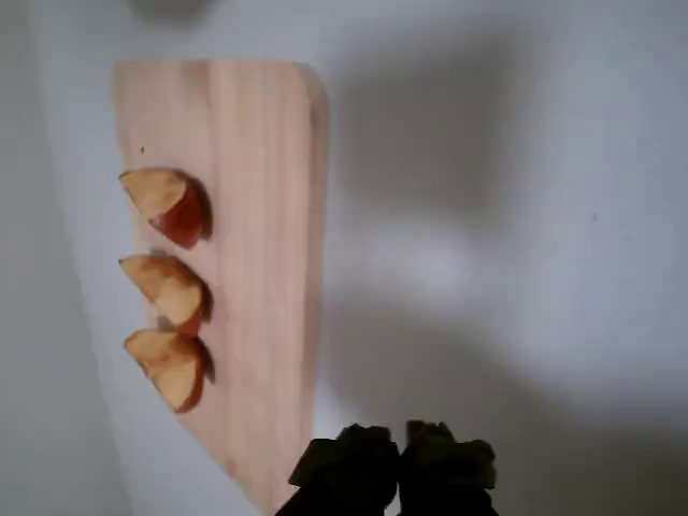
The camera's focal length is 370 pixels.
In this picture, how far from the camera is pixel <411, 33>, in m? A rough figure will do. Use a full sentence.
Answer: The camera sees pixel <411, 33> at a depth of 0.10 meters.
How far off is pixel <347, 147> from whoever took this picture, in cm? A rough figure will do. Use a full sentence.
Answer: Pixel <347, 147> appears at a camera distance of 13 centimeters.
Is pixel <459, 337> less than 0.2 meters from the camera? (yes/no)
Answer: yes
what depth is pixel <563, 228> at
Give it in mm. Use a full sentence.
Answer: In this image, the depth of pixel <563, 228> is roughly 94 millimeters.
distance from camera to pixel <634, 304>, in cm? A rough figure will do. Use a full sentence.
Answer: The depth of pixel <634, 304> is 9 centimeters.
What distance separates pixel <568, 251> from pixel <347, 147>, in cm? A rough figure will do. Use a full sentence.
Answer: A straight line from pixel <568, 251> to pixel <347, 147> would be 7 centimeters long.
